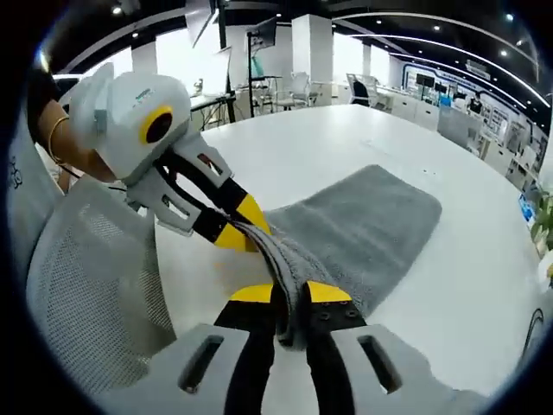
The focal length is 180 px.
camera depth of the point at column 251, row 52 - 1416 mm
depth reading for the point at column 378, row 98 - 2176 mm
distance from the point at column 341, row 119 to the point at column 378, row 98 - 2232 mm
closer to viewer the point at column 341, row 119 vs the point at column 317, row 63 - the point at column 341, row 119
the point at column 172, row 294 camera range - 176 mm
